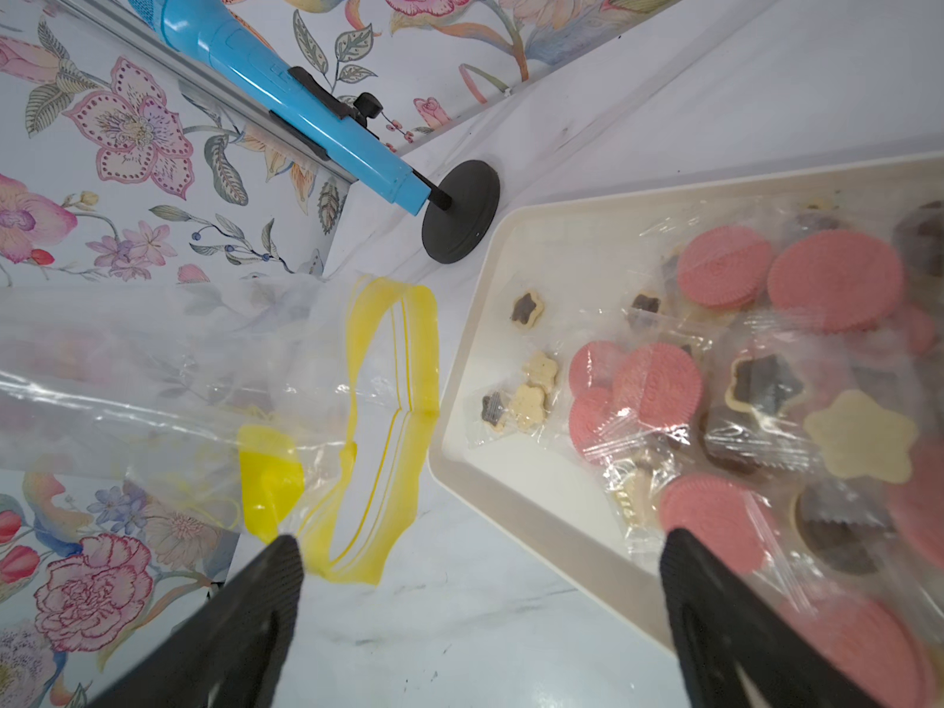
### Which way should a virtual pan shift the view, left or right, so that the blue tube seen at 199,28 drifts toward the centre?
left

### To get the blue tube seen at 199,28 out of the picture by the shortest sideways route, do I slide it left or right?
left

